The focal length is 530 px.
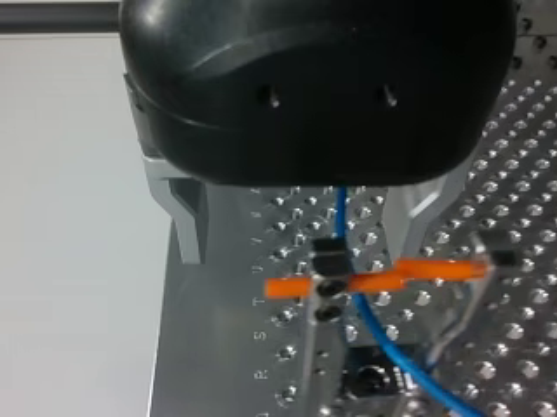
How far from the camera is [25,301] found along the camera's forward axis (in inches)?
11.02

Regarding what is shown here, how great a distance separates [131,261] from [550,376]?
22.2 cm

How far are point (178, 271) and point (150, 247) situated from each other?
3.8 cm

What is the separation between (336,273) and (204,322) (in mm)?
195

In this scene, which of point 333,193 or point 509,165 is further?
point 509,165

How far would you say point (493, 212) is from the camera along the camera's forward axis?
1.035 ft

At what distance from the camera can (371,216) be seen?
12.24 inches

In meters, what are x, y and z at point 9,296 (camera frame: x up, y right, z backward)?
(-0.048, -0.146, -0.282)

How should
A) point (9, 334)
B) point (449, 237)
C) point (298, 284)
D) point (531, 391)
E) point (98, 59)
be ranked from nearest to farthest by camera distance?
point (298, 284)
point (531, 391)
point (9, 334)
point (449, 237)
point (98, 59)

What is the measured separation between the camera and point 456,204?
31.9cm

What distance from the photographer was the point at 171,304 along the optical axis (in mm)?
267

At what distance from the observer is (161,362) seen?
246 mm

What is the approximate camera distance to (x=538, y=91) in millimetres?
401

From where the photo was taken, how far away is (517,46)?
1.460 ft

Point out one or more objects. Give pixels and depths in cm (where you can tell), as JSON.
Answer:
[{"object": "blue cable", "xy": [338, 216]}, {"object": "clip", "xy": [333, 259], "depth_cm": 7.8}]

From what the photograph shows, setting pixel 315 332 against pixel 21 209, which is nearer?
pixel 315 332

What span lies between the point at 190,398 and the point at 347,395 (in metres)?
0.141

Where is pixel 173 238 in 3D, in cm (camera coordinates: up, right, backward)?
(-1.7, -5.9, -29.6)
